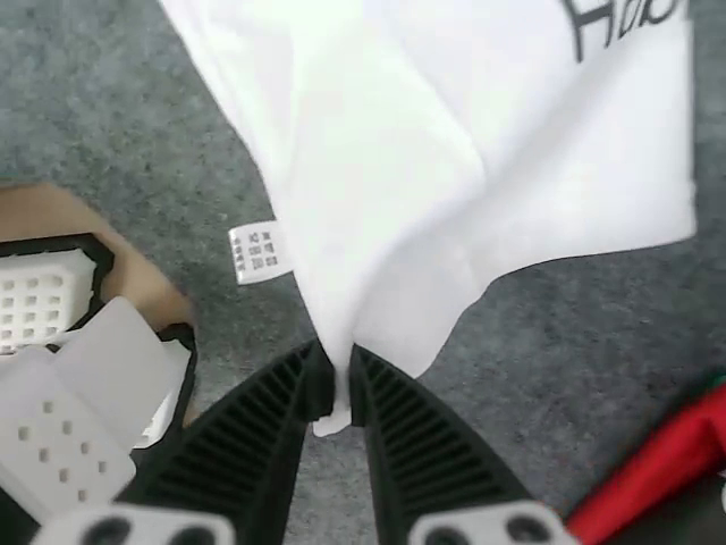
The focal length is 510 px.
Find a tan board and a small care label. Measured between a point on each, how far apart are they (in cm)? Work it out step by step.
Tan board: at (68, 227), depth ≈ 21.3 cm
Small care label: at (255, 252), depth ≈ 20.5 cm
Difference in the image plane ≈ 8.0 cm
Depth difference = 21.3 - 20.5 = 0.8 cm
Total distance = sqrt(difference in the image plane^2 + depth difference^2) = sqrt(8.0^2 + 0.8^2) = 8.0 cm
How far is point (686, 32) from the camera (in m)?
0.157
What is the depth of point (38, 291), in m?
0.208
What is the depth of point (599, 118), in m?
0.161
